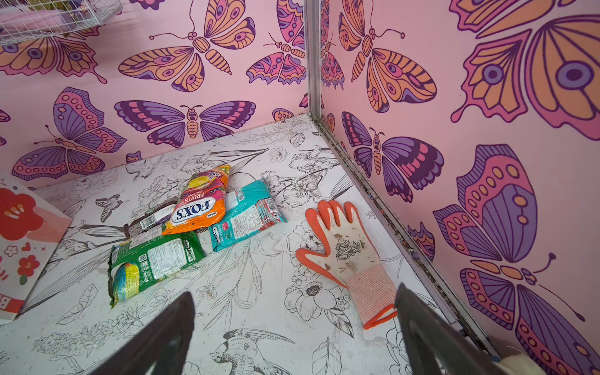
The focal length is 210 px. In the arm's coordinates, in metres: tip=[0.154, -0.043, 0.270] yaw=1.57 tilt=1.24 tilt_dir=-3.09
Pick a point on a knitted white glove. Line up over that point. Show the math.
Knitted white glove: at (340, 246)
Spot straight below the gripper: (320, 370)
Error right in the image ≈ 0.051 m
Error up in the image ≈ 0.156 m
Image right, in the arm's axes = (cos(yaw), sin(yaw)) = (cos(1.57), sin(1.57)) = (0.001, 1.000)
Image up, in the arm's axes = (-sin(yaw), cos(yaw)) = (-1.000, 0.001)
Move = error right × image right + error up × image up = 0.051 × (0.001, 1.000) + 0.156 × (-1.000, 0.001) = (-0.156, 0.051) m
New position = tip + move = (0.154, -0.043) + (-0.156, 0.051) = (-0.002, 0.008) m
Length of the move = √((-0.156)² + 0.051²) = 0.164 m
Already lined up (within 0.02 m)? 0.164 ≥ 0.02, so no
